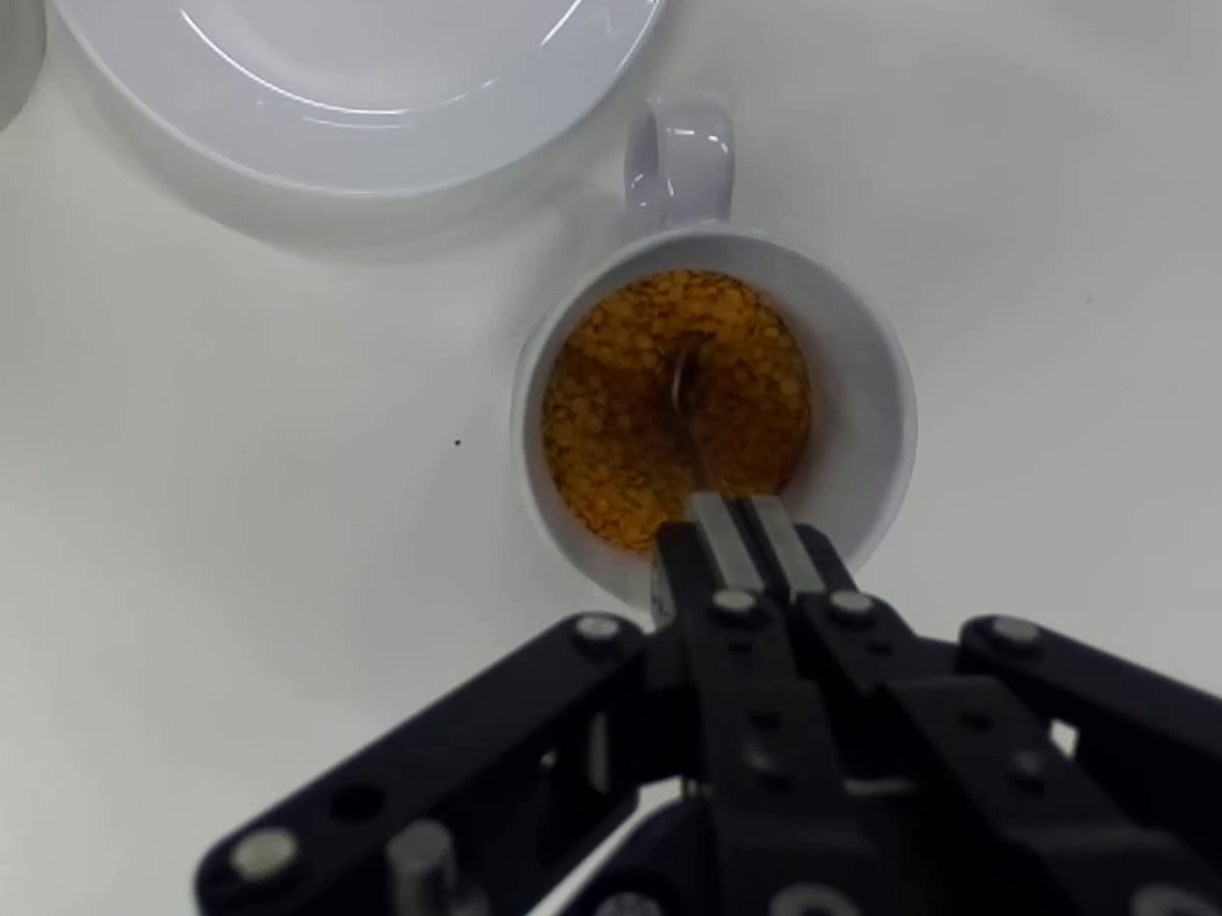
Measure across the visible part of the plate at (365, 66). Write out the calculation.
Physical size ≈ 15.1 cm
Edges: (98, 68), (625, 68)
Size in pixels = 625 − 98 = 527 px
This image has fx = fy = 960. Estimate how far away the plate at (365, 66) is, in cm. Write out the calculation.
Depth = focal length × physical size ÷ size in pixels = 960 × 15.1 ÷ 527 = 27.5 cm
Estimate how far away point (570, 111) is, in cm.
28.2
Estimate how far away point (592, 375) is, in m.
0.22
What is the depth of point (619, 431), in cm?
22.4
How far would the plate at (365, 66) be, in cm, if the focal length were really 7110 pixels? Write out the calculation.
Depth = focal length × physical size ÷ size in pixels = 7110 × 15.1 ÷ 527 = 203.7 cm
